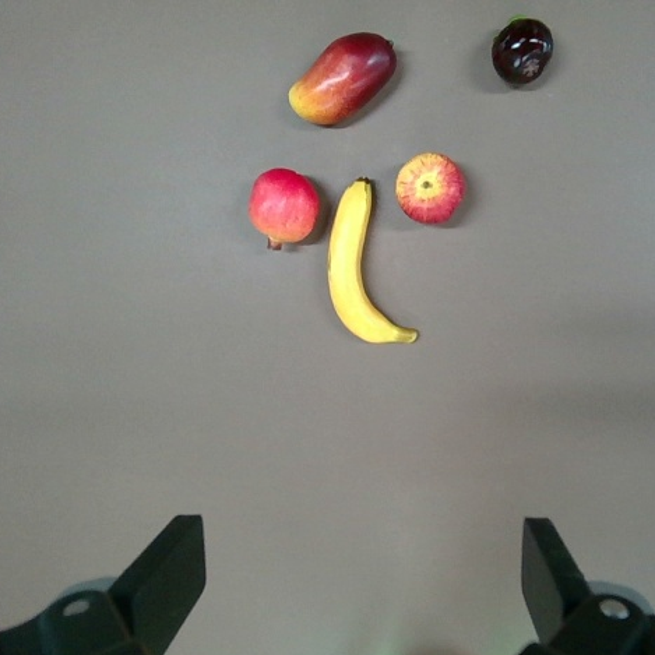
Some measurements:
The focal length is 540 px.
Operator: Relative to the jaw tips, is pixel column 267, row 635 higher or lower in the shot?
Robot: lower
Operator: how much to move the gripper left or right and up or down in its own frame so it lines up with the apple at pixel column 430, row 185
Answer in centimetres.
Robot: 4.4 cm to the right and 18.7 cm up
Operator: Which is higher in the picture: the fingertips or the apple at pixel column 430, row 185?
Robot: the apple at pixel column 430, row 185
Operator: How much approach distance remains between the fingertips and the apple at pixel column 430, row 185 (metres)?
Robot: 0.406 m
